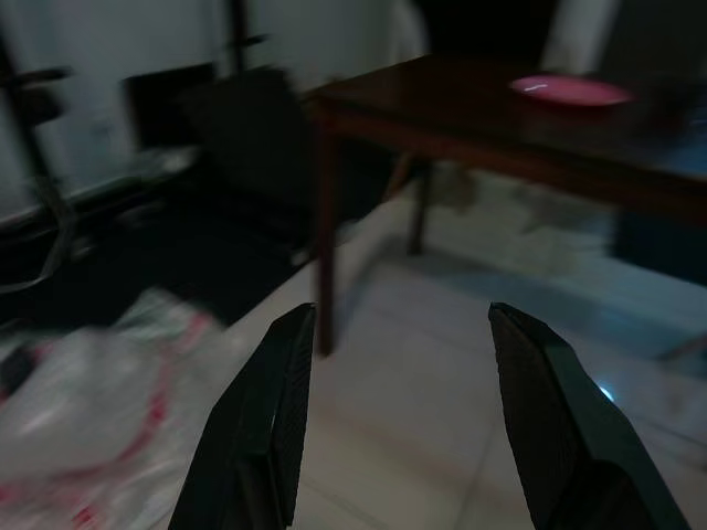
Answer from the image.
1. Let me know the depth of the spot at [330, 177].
88.7 cm.
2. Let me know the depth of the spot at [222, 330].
112.1 cm.
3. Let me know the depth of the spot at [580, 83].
96.3 cm.
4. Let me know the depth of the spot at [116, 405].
75.2 cm.
